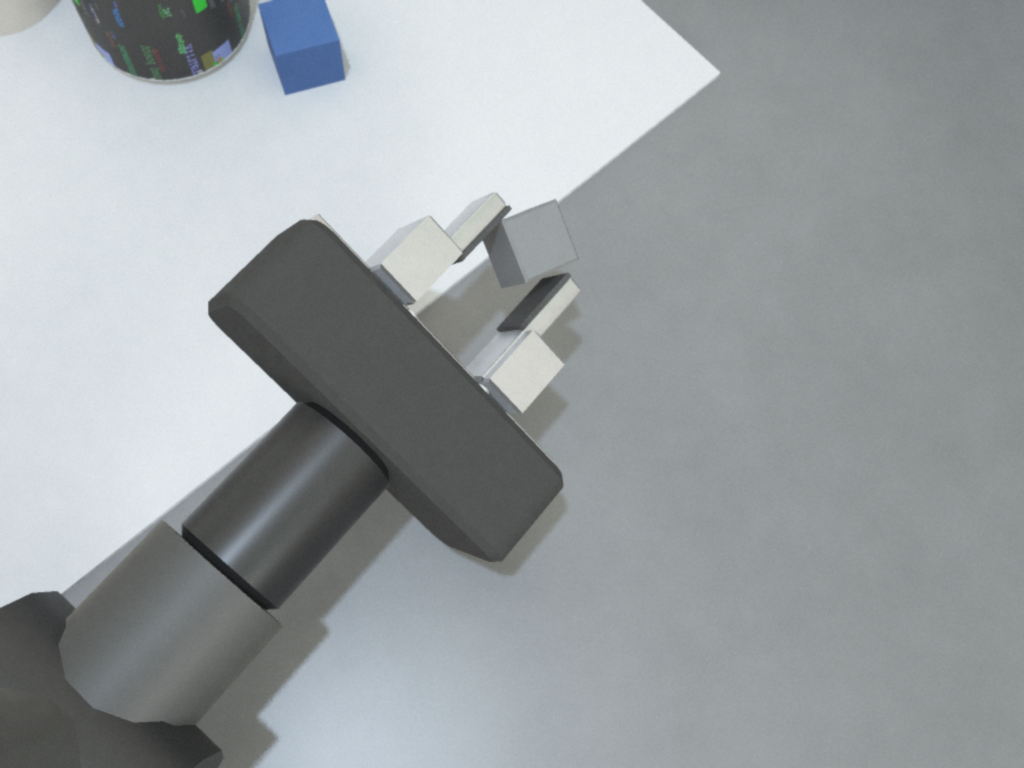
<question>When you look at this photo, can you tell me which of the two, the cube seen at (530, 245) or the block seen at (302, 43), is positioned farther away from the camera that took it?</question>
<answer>block</answer>
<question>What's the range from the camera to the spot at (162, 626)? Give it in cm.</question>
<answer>29.3</answer>
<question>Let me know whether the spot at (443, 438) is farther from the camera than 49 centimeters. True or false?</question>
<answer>False</answer>
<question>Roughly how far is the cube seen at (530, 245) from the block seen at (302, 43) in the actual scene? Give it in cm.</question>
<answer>16.8</answer>
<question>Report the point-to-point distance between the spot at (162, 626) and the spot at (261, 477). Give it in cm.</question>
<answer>5.1</answer>
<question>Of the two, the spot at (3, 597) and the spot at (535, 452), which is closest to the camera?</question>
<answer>spot at (535, 452)</answer>
